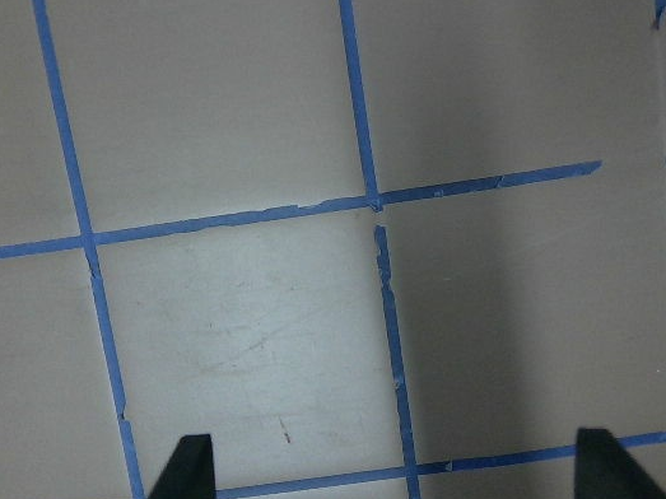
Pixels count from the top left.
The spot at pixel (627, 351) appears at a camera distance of 49.9 centimeters.
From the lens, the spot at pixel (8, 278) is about 51.0 centimeters away.
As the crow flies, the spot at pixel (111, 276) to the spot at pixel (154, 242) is 4.8 centimeters.
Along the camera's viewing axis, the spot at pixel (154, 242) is 49.9 centimeters out.
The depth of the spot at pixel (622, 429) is 51.2 centimeters.
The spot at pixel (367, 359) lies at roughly 51.1 centimeters from the camera.
